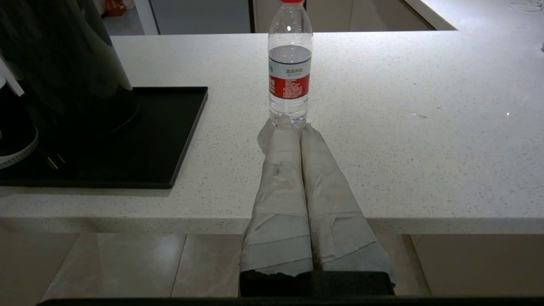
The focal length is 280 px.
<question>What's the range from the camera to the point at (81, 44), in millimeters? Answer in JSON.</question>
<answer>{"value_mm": 372}</answer>
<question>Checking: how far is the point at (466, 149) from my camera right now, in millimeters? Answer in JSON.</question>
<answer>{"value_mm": 421}</answer>
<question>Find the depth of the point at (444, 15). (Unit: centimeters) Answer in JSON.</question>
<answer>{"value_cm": 83.9}</answer>
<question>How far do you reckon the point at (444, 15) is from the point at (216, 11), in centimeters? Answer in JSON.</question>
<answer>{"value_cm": 132.3}</answer>
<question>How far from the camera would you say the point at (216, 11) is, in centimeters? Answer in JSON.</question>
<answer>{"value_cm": 172.6}</answer>
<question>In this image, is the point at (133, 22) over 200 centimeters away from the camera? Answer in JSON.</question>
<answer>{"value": true}</answer>
